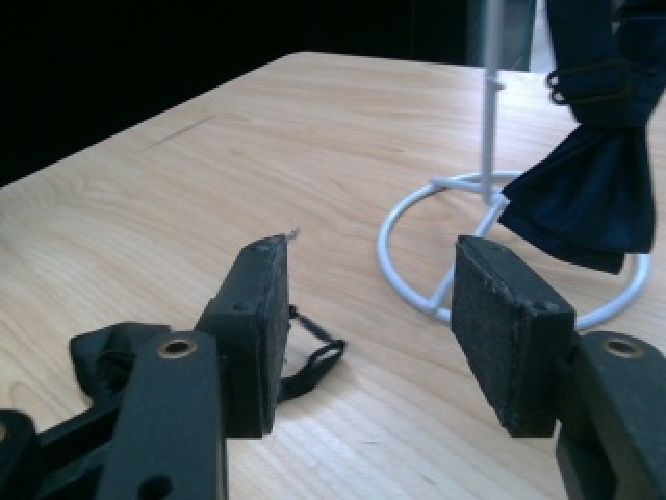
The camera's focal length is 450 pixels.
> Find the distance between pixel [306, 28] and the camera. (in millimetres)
1385 millimeters
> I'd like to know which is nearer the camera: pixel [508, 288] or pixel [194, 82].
Pixel [508, 288]
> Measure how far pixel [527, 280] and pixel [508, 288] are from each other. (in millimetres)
5 millimeters
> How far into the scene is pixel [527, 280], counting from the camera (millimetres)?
81 millimeters
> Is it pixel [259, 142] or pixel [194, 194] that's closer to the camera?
Pixel [194, 194]
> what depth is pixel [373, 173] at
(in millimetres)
325 millimeters
